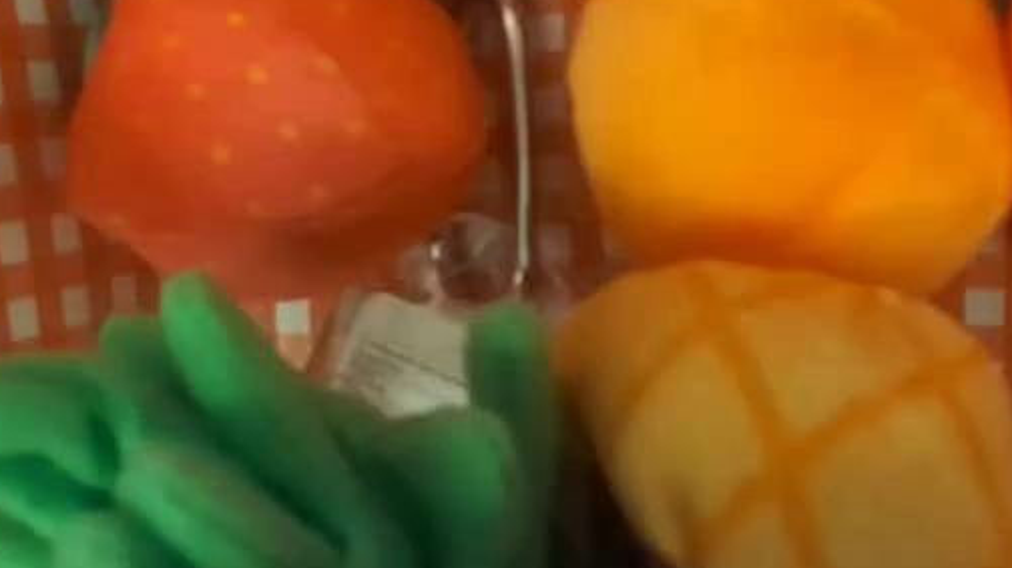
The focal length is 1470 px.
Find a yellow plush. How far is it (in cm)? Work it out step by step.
Position in the image: (792, 85)
Edge pixels: (572, 55), (1011, 99)
Apparent size = sqrt((1011 - 572)^2 + (99 - 55)^2) = 441 px
Actual size ≈ 5.1 cm
Depth = focal length * actual size / apparent size = 1470 * 5.1 / 441 = 17.0 cm
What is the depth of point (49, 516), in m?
0.155
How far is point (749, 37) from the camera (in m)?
0.164
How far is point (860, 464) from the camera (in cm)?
13.8
